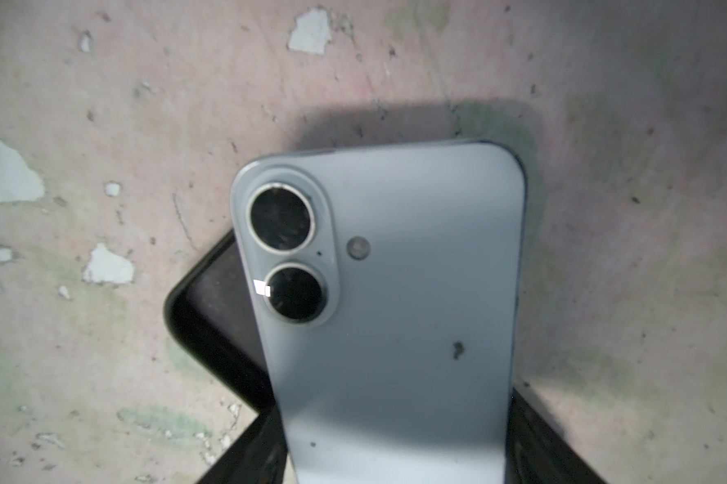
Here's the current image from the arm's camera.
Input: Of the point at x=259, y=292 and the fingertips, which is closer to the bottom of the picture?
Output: the fingertips
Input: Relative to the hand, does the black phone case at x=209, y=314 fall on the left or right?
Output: left
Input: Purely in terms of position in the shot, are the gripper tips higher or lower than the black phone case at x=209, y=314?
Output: lower
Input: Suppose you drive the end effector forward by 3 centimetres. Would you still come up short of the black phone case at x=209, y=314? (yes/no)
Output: no
